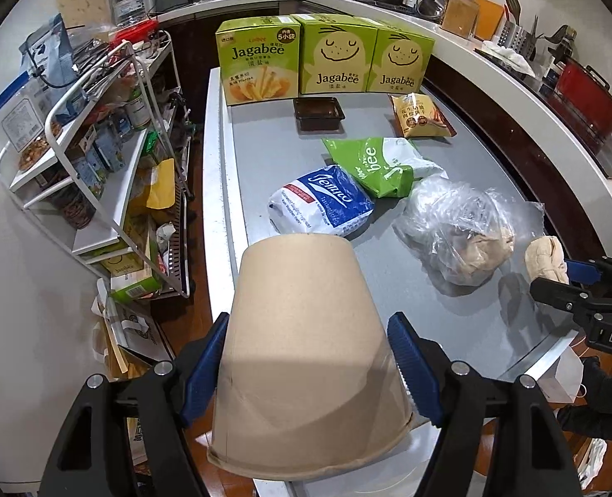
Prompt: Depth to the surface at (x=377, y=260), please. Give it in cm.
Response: 20.0

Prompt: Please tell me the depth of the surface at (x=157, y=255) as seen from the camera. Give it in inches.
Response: 27.4

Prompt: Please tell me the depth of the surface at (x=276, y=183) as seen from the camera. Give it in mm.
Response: 237

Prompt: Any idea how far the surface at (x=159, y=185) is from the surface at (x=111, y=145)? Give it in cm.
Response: 23.3

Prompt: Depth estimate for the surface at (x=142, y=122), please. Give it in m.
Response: 0.634

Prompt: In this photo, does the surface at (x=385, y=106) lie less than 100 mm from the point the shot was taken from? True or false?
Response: False

